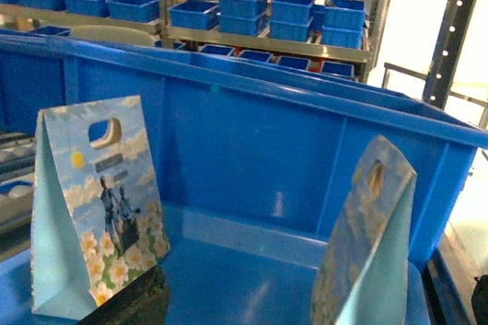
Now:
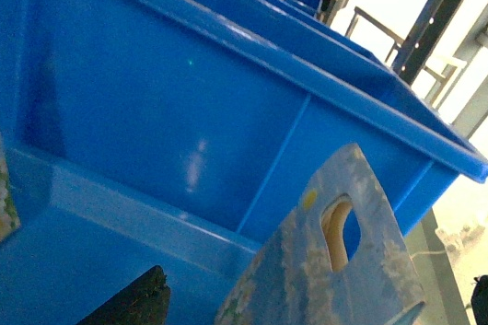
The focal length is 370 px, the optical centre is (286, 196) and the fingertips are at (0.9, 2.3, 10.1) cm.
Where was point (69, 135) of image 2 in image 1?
[190, 189]
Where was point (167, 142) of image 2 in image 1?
[256, 179]
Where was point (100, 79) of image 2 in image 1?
[205, 146]
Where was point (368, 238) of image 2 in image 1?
[389, 170]
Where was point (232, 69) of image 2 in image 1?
[289, 115]
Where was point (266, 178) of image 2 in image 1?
[329, 184]
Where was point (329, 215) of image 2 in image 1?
[373, 179]
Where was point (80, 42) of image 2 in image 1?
[191, 126]
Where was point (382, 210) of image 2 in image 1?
[396, 155]
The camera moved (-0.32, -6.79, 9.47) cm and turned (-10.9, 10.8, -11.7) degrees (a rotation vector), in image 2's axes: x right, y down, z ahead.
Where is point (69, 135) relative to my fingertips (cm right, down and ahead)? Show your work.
Same point in image 1: (190, 189)
Lens distortion: small
Corrected for the turn = (190, 189) rotated by (10.9, -10.8, 11.7) degrees = (119, 85)
Disparity in x = 119 - 69 = 50 px
Pixels from centre = 119 - 286 = -167 px
Depth = (focal length * move right - pixels from centre * move ahead) / disparity = (370 * (-0.32) - (-167) * 9.47) / 50 = (-118.4 - (-1581.49)) / 50 = 1463.09 / 50 = 29.3 cm
Right of the camera ~ -17.4 cm
Down from the camera ~ -4.9 cm
From the fingertips = (right, down, depth) - fingertips = (-17.4, -4.9, 29.3) - (0.9, 2.3, 10.1) = (-18.3, -7.2, 19.2) cm
Between the fingers? no
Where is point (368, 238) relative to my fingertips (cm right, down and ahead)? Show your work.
Same point in image 1: (389, 170)
Lens distortion: small
Corrected for the turn = (389, 170) rotated by (10.9, -10.8, 11.7) degrees = (329, 114)
Disparity in y = 114 - 238 = -124 px
Pixels from centre = 114 - 196 = -82 px
Depth = (focal length * move down - pixels from centre * move ahead) / disparity = (370 * (-6.79) - (-82) * 9.47) / (-124) = (-2512.3 - (-776.54)) / (-124) = -1735.76 / (-124) = 14.0 cm
Right of the camera = (x - centre x) * depth / focal length = (368 - 286) * 14.0 / 370 = 3.1 cm
Down from the camera = (y - centre y) * depth / focal length = (238 - 196) * 14.0 / 370 = 1.6 cm
From the fingertips = (right, down, depth) - fingertips = (3.1, 1.6, 14.0) - (0.9, 2.3, 10.1) = (2.2, -0.7, 3.9) cm
Between the fingers? no
